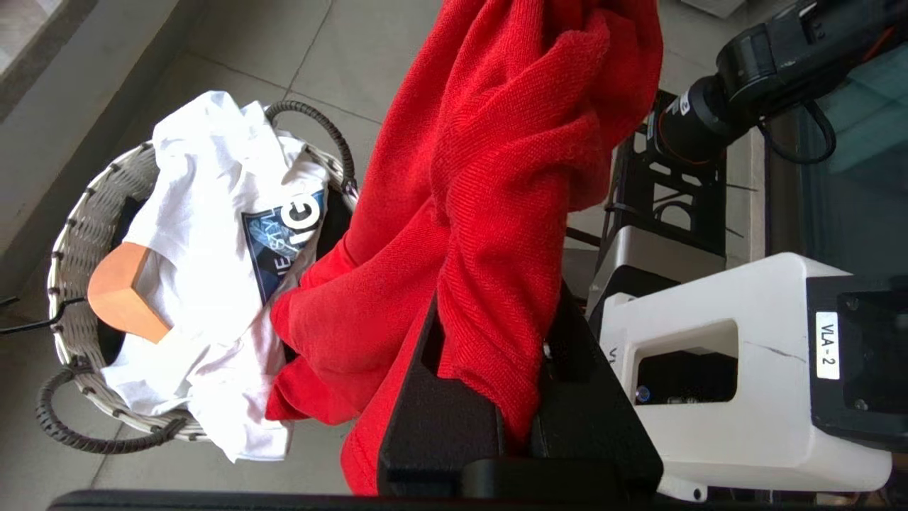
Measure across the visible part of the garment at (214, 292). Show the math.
Physical size ≈ 37.4 cm
Edges: (194, 415), (245, 107)
Size in the image = √((245 - 194)² + (415 - 107)²) = 312 px
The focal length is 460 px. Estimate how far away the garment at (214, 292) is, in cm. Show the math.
Distance = focal length × physical size / size in the image = 460 × 37.4 / 312 = 55.1 cm
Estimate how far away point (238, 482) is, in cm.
76.3
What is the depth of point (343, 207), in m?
0.62
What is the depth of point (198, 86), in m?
0.96
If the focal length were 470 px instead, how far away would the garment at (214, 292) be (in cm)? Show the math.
Distance = focal length × physical size / size in the image = 470 × 37.4 / 312 = 56.3 cm
